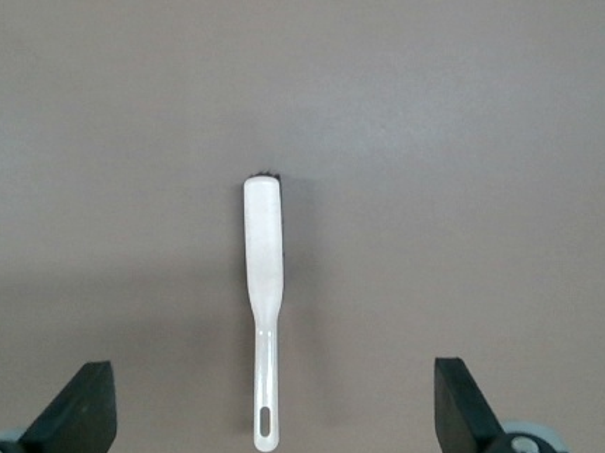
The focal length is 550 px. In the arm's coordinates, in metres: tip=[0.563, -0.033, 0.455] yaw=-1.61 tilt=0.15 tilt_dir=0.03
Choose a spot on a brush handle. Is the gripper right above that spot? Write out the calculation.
Brush handle: at (266, 335)
Going straight down, the gripper lands at: (302, 236)
Offset right in the image ≈ -0.039 m
Offset up in the image ≈ -0.102 m
Image right, in the arm's axes = (cos(yaw), sin(yaw)) = (cos(-1.61), sin(-1.61)) = (-0.039, -0.999)
Image up, in the arm's axes = (-sin(yaw), cos(yaw)) = (0.999, -0.039)
Move = offset right × image right + offset up × image up = -0.039 × (-0.039, -0.999) + (-0.102) × (0.999, -0.039) = (-0.100, 0.043) m
Goal = tip + move = (0.563, -0.033) + (-0.100, 0.043) = (0.463, 0.010) m
Length of the move = √((-0.100)² + 0.043²) = 0.109 m
Lined up (within 0.02 m)? 0.109 ≥ 0.02, so no
